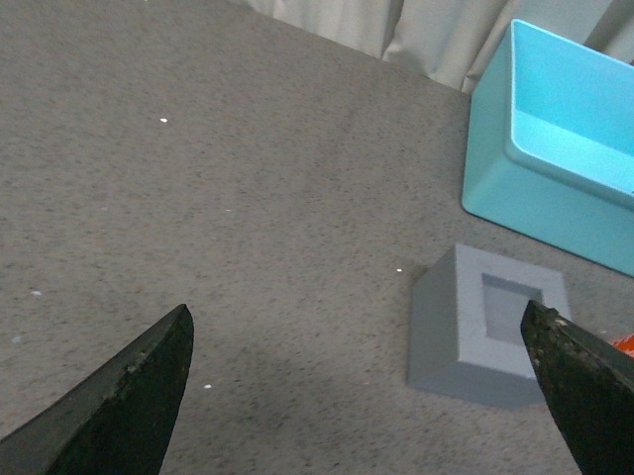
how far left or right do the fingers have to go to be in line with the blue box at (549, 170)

19.3 cm to the right, roughly.

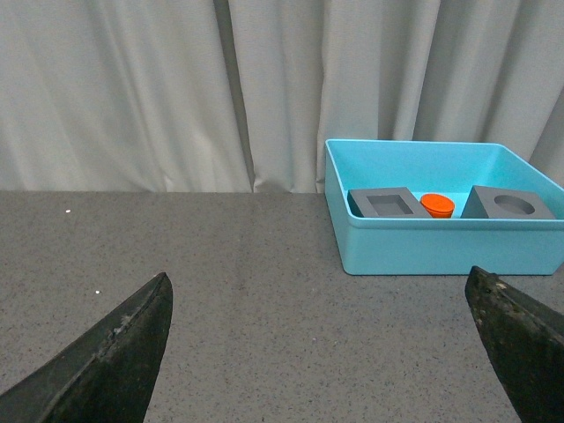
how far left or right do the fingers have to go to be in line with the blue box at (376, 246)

11.1 cm to the right, roughly.

